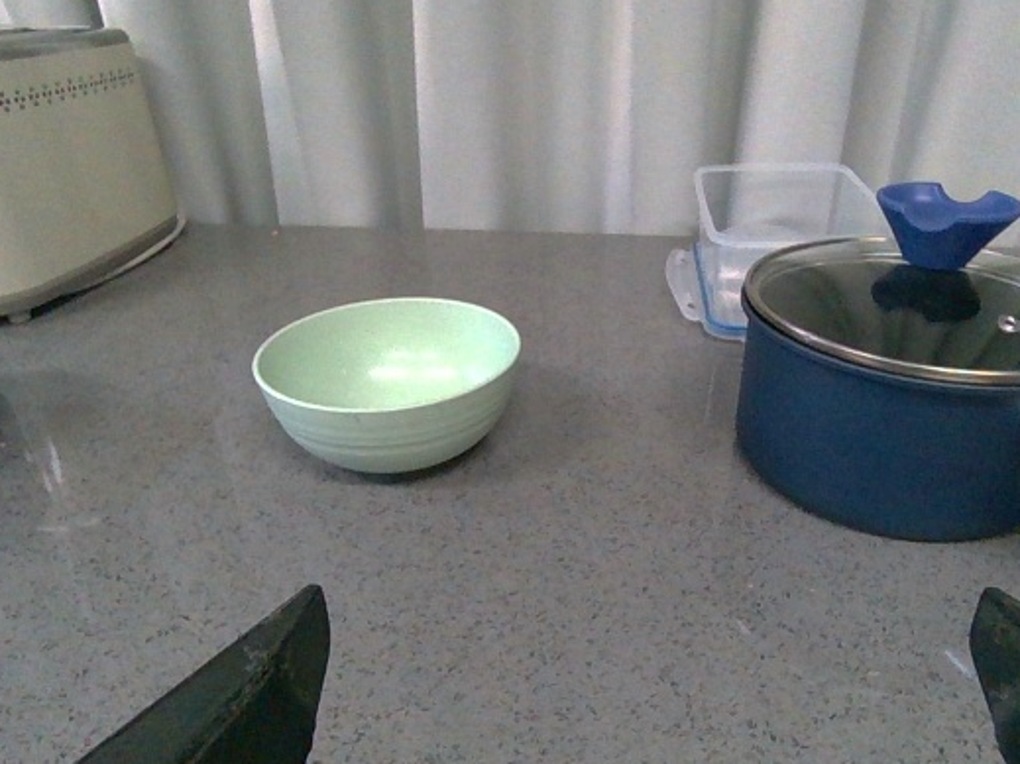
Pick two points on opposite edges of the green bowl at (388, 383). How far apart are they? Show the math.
True size ≈ 12.2 cm
Edge pixels: (260, 385), (511, 385)
Size in pixels = 511 - 260 = 251 px
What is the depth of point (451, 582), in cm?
33.1
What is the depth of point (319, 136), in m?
0.732
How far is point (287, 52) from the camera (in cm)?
68.8
